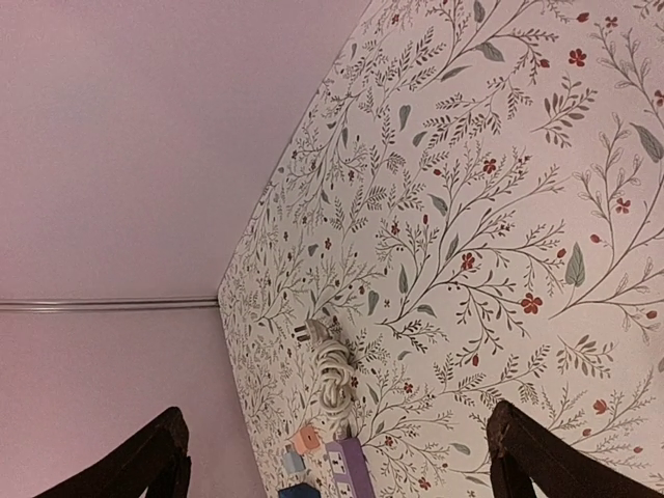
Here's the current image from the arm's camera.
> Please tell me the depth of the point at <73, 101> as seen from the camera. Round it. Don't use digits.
forty centimetres
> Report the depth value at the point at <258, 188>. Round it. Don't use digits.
seventy-two centimetres
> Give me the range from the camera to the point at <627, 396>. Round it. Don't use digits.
eighteen centimetres
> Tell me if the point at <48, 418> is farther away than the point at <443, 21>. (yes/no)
yes
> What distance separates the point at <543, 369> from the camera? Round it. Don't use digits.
twenty-five centimetres
